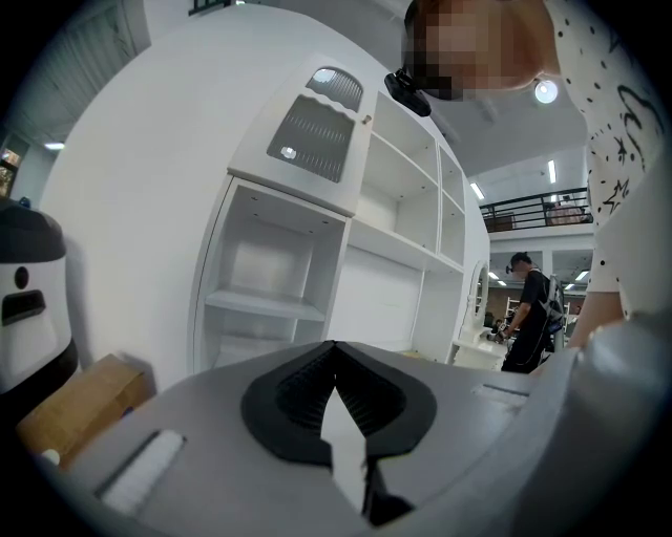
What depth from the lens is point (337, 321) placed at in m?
0.646

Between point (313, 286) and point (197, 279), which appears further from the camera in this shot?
point (313, 286)

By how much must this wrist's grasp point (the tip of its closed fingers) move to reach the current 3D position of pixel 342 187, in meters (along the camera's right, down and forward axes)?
(0.010, -0.238, 0.240)

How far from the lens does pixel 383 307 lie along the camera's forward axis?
29.72 inches

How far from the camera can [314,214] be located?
364 millimetres

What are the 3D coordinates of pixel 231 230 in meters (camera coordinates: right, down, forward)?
(-0.248, -0.085, 0.336)

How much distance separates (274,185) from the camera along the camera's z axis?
0.957ft

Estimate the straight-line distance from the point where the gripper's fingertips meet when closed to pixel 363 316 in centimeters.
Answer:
63.2

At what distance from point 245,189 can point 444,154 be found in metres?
0.968

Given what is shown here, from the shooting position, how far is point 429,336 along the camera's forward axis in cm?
74.6

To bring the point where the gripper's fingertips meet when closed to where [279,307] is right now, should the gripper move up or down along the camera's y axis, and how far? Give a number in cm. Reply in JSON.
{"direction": "down", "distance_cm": 3.9}

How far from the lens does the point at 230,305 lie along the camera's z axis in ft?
0.883

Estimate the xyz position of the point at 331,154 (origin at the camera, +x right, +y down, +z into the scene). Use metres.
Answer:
(-0.010, -0.270, 0.339)

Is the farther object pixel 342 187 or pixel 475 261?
pixel 475 261

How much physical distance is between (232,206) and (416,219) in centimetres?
69.4

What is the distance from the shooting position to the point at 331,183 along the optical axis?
1.109 ft

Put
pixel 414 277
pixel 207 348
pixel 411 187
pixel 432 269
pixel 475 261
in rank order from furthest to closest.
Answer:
1. pixel 475 261
2. pixel 414 277
3. pixel 432 269
4. pixel 411 187
5. pixel 207 348

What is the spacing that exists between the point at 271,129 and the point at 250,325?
573 millimetres

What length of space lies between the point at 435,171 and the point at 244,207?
0.783 m

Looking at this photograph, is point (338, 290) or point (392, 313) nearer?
point (338, 290)

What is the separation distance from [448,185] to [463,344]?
4.191ft

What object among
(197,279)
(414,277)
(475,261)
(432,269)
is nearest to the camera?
(197,279)

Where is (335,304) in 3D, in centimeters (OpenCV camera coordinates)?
(0.0, 16.2, 64.2)

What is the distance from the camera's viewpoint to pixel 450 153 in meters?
1.227

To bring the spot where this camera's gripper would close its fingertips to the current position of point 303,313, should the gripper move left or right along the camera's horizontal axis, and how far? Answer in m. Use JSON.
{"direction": "left", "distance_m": 0.077}

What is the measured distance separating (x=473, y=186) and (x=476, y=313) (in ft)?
15.306

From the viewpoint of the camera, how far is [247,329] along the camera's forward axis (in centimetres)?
48.1
